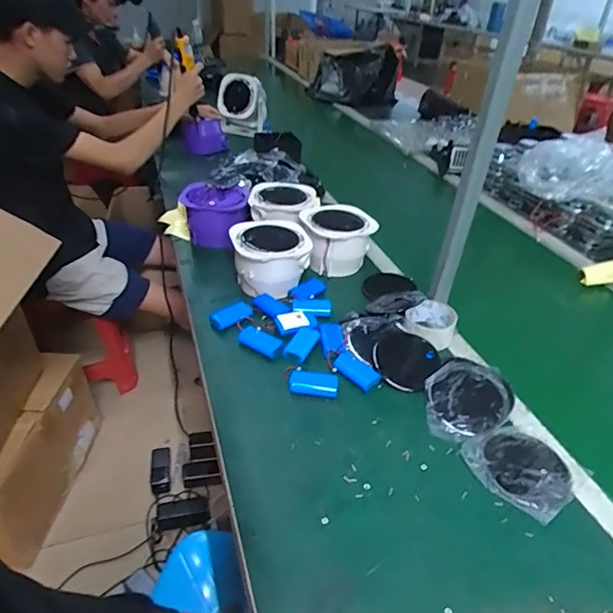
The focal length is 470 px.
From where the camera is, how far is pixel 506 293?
1.37 m

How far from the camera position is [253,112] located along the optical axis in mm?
1772

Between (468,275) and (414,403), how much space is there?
36.29 inches

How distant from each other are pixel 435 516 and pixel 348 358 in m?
0.26

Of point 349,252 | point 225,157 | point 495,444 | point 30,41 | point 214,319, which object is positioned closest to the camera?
point 495,444

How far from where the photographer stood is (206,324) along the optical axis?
811 millimetres

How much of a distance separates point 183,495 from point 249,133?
1297 millimetres

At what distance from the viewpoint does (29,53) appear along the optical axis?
3.658ft

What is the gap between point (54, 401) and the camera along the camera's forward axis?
127.5 cm

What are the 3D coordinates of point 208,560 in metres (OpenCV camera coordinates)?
(-0.166, 0.428, 0.798)

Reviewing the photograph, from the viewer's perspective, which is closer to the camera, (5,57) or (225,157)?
(5,57)

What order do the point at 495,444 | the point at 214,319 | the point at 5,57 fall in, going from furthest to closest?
1. the point at 5,57
2. the point at 214,319
3. the point at 495,444

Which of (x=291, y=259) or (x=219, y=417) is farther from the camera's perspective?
(x=291, y=259)

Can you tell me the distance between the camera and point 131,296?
1410mm

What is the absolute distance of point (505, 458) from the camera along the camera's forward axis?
59.6cm

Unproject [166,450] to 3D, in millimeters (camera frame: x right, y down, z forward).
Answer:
(-434, 447, 1465)

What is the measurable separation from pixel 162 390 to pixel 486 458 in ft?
4.46

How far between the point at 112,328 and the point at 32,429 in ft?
1.62

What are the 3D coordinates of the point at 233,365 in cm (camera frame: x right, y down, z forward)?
(-11.3, 9.0, 72.5)

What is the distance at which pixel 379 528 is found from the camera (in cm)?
51.8

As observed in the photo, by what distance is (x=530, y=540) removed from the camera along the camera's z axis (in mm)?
517

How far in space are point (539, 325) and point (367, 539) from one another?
977 mm
